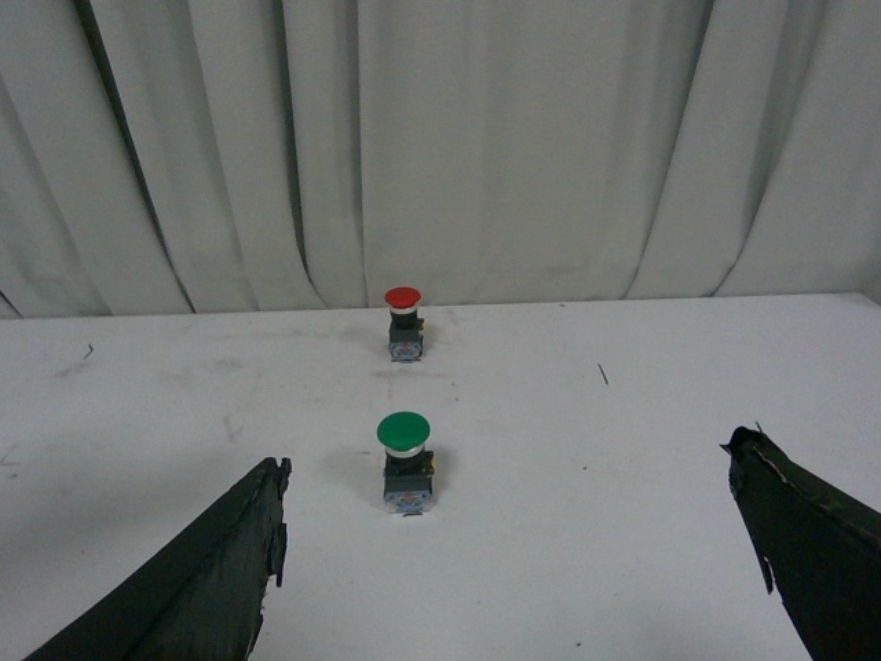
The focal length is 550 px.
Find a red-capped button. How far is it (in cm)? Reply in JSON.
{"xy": [402, 296], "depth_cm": 57.8}
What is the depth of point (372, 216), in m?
0.624
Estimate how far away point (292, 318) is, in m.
0.694
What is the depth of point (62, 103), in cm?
54.5
